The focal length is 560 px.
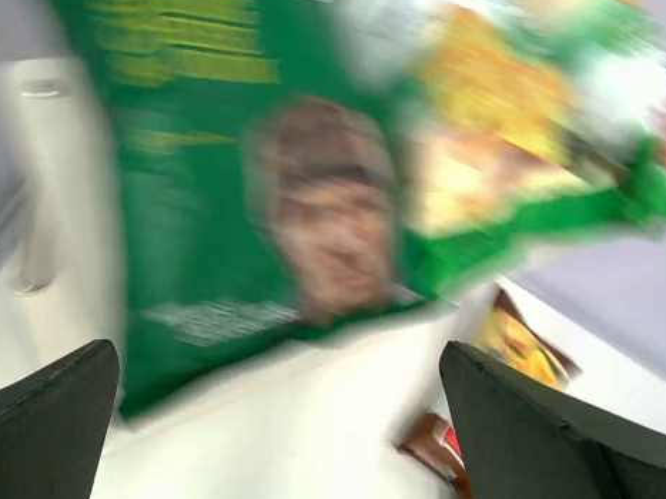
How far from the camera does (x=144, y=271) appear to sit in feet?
0.732

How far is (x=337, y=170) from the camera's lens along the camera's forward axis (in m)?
0.285

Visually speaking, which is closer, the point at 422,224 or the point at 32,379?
the point at 32,379

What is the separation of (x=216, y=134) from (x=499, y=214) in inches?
6.63

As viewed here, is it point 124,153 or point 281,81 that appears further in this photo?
point 281,81

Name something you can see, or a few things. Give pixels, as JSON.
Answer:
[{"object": "shelf leg", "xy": [46, 180]}]

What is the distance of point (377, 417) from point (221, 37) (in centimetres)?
55.5

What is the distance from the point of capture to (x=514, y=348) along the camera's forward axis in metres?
0.743

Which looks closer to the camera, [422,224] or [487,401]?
[487,401]

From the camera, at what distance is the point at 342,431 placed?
0.675 metres

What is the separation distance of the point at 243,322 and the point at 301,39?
0.154 metres

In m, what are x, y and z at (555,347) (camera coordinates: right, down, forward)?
(0.360, 0.160, 0.922)

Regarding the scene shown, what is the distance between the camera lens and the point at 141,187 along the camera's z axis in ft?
0.756

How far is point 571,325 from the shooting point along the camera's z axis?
3.156 feet

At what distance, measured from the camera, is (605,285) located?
0.904 metres

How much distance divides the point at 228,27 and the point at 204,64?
0.025m

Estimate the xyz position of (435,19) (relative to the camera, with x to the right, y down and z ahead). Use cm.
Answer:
(5.8, -13.2, 33.3)

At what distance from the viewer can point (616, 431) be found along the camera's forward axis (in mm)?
89
